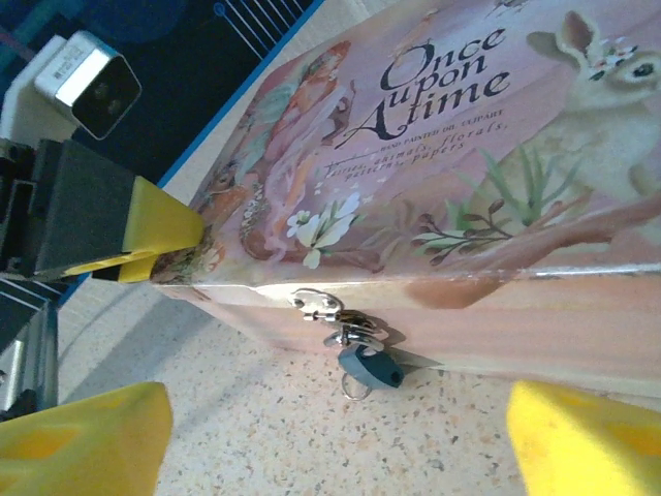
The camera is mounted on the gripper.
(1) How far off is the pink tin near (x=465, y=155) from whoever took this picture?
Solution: 12.3 cm from the camera.
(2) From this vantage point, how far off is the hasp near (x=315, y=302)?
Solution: About 14.2 cm from the camera.
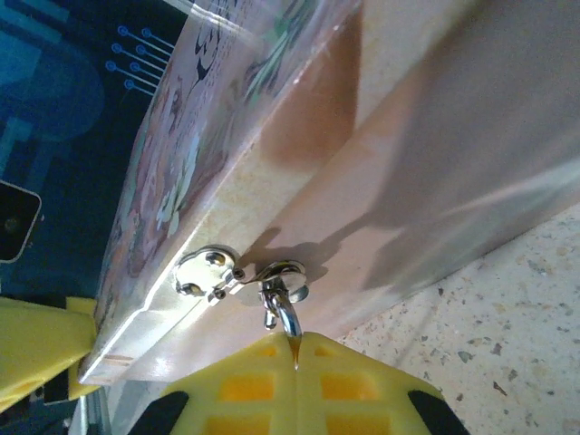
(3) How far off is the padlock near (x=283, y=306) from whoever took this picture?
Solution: 8.8 cm from the camera.
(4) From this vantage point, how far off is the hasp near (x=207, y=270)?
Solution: About 8.4 cm from the camera.
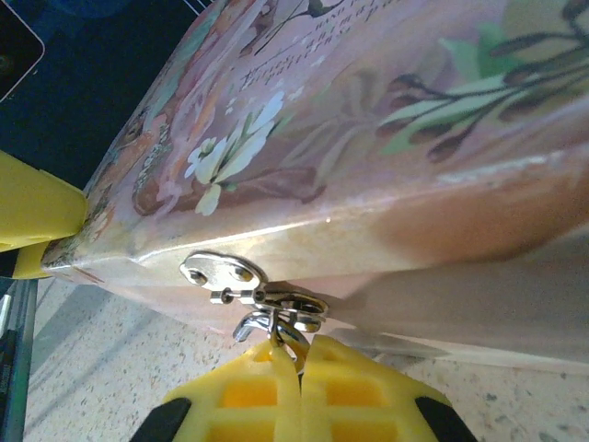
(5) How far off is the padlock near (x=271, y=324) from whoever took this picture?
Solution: 8.9 cm from the camera.
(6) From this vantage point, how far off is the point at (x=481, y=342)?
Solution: About 8.3 cm from the camera.
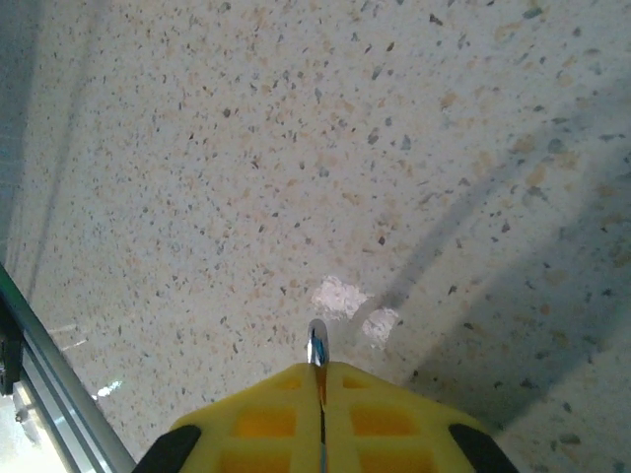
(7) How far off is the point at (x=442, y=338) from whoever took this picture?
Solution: 9.4 cm from the camera.
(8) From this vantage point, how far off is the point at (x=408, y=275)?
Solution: About 9.9 cm from the camera.
